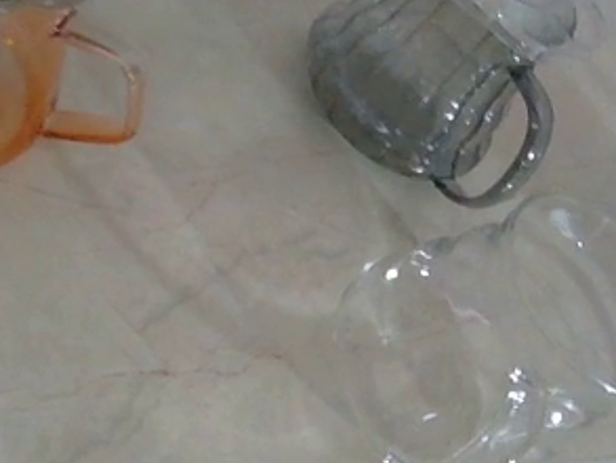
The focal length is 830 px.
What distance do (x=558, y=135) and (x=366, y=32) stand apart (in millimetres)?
190

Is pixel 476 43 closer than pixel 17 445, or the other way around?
pixel 17 445

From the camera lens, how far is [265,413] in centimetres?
31.1

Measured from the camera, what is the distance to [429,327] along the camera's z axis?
15.03 inches

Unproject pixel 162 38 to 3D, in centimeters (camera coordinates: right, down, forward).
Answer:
(-6.8, -9.0, 38.4)

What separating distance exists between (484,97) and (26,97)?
204mm

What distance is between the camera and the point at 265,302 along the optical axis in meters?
0.34

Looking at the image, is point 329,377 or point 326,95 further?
point 326,95

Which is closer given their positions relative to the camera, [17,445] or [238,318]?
[17,445]

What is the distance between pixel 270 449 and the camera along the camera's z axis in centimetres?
30.4

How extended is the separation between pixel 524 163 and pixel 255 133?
0.12m

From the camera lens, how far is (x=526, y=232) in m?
0.45

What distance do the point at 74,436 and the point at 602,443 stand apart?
259 mm

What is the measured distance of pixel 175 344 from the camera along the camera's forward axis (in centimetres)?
30.5

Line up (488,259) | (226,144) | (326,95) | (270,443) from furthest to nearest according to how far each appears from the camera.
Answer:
(488,259), (326,95), (226,144), (270,443)

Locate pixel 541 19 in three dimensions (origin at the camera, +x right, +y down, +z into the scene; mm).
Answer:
(98, -89, 365)

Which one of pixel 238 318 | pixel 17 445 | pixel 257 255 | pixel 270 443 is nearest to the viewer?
pixel 17 445

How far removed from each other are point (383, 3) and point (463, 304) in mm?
144

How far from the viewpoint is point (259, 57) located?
16.28 inches

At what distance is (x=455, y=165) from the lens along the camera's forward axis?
40.8 centimetres

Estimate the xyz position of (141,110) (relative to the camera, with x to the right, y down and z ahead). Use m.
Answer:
(-0.072, -0.052, 0.354)

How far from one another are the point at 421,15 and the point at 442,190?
0.08m

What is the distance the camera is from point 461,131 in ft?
1.30
